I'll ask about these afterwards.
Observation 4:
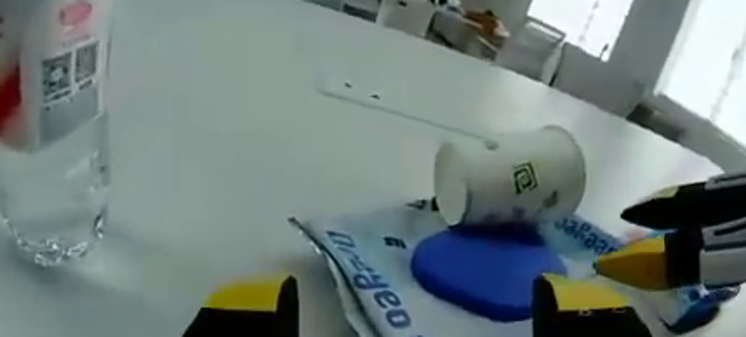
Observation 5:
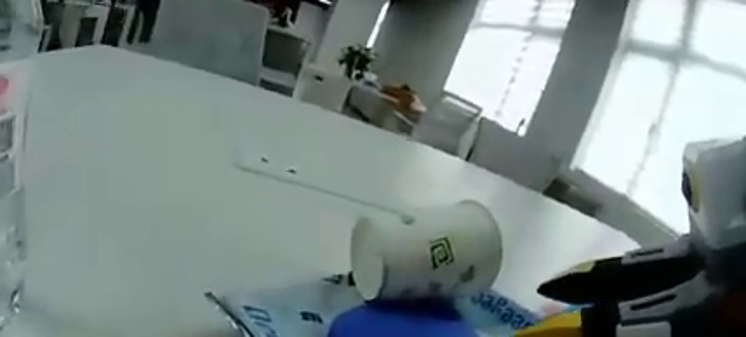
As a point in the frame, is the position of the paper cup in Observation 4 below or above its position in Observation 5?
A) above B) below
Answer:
A
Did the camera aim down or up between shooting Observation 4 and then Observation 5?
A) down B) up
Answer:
B
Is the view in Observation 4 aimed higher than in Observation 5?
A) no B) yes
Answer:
A
